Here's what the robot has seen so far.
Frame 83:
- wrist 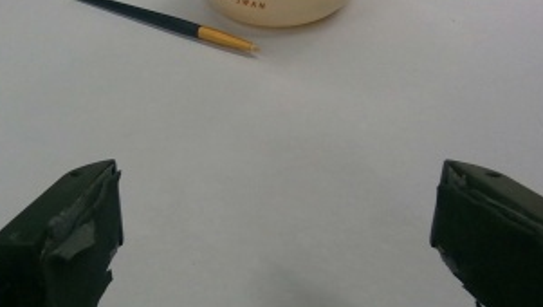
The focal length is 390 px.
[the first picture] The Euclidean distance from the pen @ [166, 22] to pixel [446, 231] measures 8.2 in.
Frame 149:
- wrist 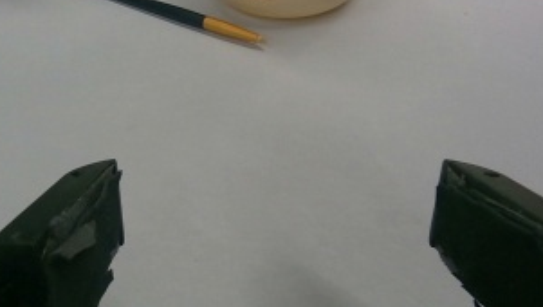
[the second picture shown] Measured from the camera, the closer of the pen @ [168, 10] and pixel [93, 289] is pixel [93, 289].
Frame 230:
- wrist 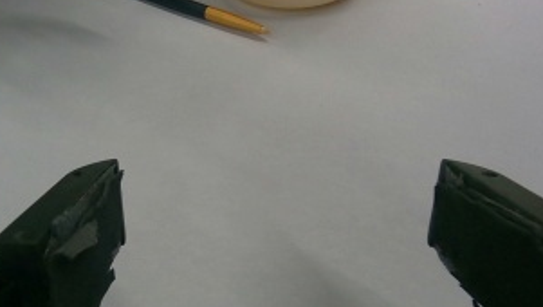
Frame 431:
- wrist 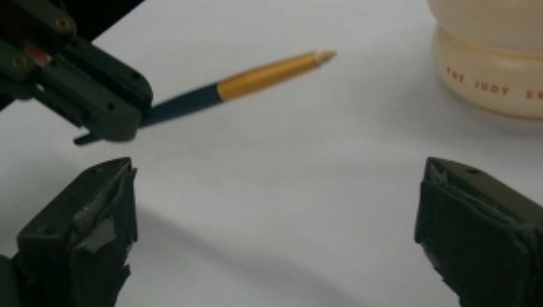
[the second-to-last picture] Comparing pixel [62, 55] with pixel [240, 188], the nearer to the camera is pixel [240, 188].
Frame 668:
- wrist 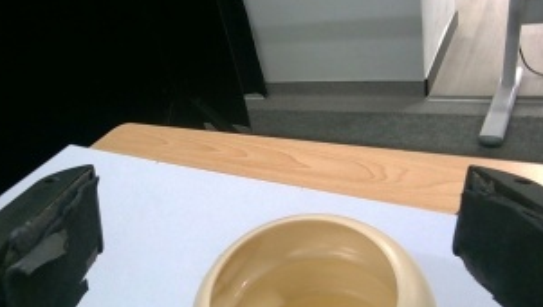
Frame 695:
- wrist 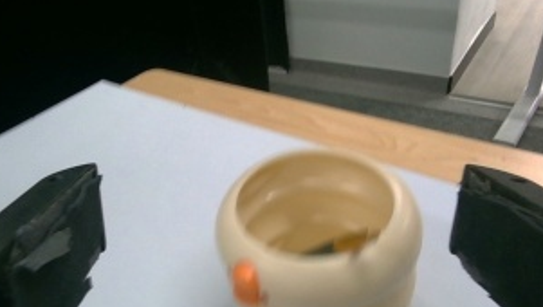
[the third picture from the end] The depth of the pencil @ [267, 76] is 4.9 in.
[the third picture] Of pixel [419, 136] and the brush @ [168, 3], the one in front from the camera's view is pixel [419, 136].
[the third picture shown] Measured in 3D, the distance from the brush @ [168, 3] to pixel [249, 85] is 3.3 in.
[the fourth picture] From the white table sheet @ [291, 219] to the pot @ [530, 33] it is 4.8 in.
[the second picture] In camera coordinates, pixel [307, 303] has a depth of 5.3 in.
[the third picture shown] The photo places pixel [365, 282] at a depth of 5.4 in.
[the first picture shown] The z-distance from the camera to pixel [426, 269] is 5.9 in.
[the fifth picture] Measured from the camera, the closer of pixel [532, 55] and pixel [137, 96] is pixel [137, 96].
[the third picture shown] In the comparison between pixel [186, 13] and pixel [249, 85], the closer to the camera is pixel [249, 85].
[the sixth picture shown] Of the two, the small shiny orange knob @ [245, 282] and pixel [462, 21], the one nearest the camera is the small shiny orange knob @ [245, 282].
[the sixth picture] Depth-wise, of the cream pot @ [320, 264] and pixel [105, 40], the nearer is the cream pot @ [320, 264].
